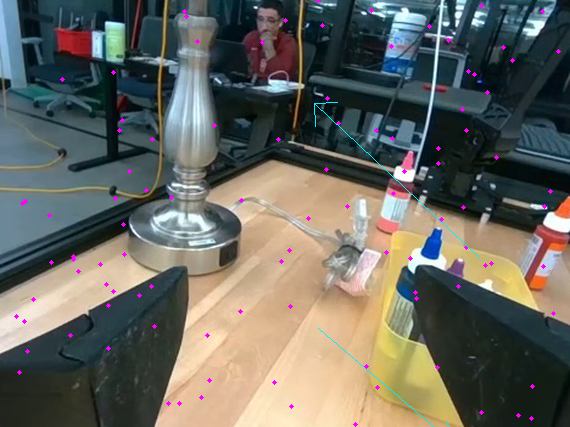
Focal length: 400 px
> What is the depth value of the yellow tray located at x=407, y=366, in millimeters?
268 millimeters
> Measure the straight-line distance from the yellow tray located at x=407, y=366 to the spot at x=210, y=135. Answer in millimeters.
269 millimeters
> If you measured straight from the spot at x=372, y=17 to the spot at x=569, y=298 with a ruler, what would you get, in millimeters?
1831 millimeters
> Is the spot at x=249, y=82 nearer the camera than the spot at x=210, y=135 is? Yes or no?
no
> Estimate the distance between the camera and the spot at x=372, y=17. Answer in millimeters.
1976 millimeters
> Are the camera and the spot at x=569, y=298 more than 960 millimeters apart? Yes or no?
no
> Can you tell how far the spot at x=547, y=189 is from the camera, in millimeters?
837 millimeters
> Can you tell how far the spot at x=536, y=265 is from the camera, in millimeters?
484 millimeters
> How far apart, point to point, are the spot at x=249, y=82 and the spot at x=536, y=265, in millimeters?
1332 millimeters
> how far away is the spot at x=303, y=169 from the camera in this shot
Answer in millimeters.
802 millimeters
